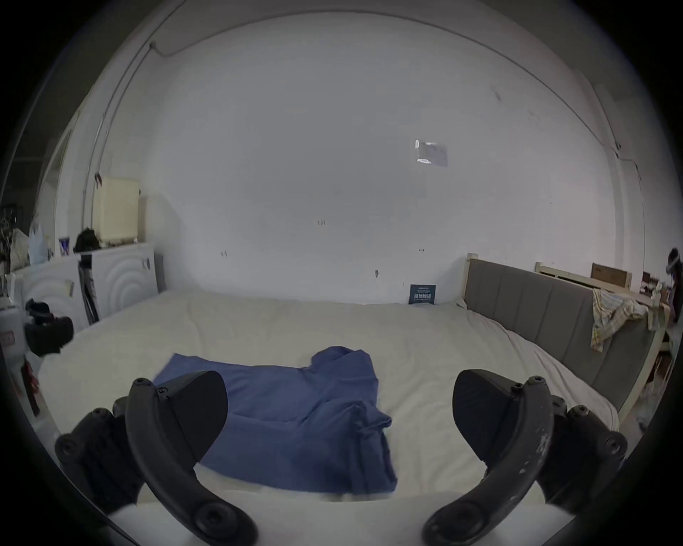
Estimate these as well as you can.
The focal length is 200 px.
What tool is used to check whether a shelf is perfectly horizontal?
A spirit level.

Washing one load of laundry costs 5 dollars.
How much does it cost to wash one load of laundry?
5 dollars.

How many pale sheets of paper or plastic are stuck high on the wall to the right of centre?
Just one.

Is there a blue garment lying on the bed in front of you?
Yes, a blue garment is lying on the bed.

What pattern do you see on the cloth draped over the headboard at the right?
The cloth has stripes on it.

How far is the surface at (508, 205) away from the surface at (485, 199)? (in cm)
Around 23.7 cm, point to point.

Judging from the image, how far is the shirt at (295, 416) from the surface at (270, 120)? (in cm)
About 148.8 cm.

